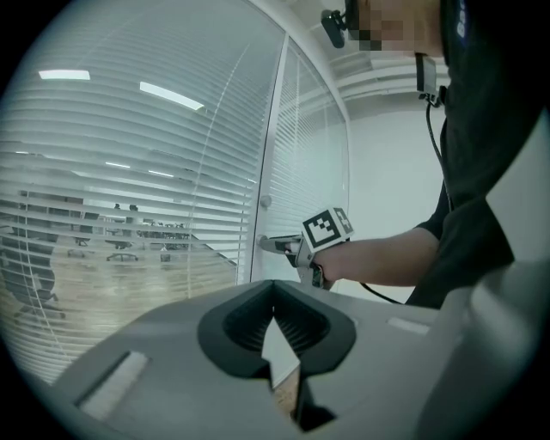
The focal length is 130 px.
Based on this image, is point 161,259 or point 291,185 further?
point 291,185

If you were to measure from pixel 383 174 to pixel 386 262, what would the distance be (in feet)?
3.294

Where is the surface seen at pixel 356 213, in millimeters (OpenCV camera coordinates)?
(622, -34, 899)

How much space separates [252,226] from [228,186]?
10.6 centimetres

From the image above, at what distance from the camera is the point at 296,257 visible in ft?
0.772

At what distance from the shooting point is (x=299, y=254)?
231 millimetres

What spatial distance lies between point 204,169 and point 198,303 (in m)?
0.238

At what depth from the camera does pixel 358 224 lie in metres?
0.879

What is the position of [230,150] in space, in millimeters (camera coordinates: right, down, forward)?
(-96, -147, 256)

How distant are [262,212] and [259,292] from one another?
0.815 feet

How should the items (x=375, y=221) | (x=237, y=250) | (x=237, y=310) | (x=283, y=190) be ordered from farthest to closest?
(x=375, y=221), (x=283, y=190), (x=237, y=250), (x=237, y=310)

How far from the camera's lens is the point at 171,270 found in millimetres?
198

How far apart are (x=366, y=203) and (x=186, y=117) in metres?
1.101

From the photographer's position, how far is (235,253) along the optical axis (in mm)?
284

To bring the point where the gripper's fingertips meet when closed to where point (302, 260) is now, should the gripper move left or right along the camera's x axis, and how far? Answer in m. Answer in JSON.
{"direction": "right", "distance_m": 0.041}

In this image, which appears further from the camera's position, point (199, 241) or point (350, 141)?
point (350, 141)

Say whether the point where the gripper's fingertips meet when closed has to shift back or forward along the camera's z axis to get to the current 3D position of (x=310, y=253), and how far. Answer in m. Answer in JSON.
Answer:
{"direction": "forward", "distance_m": 0.105}

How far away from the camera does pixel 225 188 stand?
26.0 centimetres

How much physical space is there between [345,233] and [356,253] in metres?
0.042

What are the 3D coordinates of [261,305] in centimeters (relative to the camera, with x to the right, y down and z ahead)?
(-1.0, 6.3, 8.3)

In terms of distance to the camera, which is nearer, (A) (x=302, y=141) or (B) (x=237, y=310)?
(B) (x=237, y=310)

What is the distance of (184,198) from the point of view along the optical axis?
208mm

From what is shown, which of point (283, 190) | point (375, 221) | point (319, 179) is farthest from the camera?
point (375, 221)

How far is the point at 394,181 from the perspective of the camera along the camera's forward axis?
29.56 inches

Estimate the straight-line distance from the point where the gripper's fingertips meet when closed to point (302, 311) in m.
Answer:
0.042

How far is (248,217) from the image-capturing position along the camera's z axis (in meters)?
0.298

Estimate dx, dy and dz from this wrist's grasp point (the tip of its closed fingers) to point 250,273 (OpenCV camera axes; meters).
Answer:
(-0.067, 0.082, 0.188)
